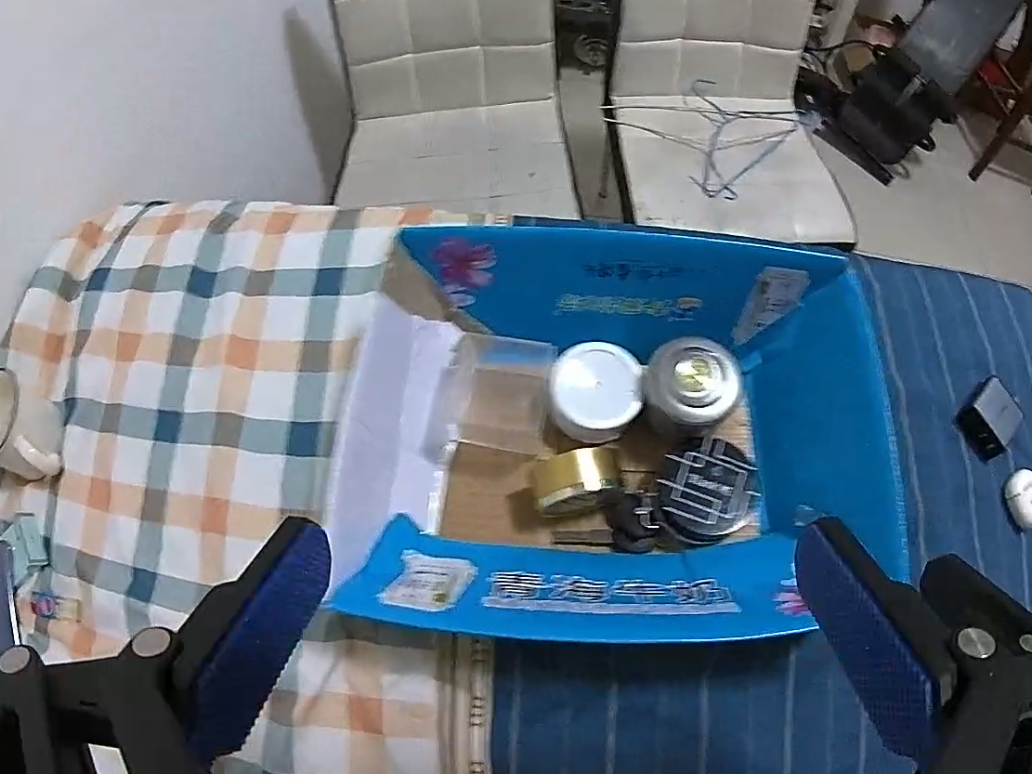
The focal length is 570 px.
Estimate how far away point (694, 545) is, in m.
0.39
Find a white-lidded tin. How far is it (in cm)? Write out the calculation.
Pixel: (595, 389)
Opposite edges: (546, 393), (642, 393)
Size in the image = 642 - 546 = 96 px
True size ≈ 7.0 cm
Depth = focal length · true size / size in the image = 570 · 7.0 / 96 = 41.6 cm
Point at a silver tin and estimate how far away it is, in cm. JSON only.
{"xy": [693, 385], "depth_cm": 39.6}
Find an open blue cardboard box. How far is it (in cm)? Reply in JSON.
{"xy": [612, 290], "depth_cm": 41.6}
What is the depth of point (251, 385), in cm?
44.7
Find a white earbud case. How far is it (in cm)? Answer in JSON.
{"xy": [1027, 499], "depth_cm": 39.7}
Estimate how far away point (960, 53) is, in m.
1.30
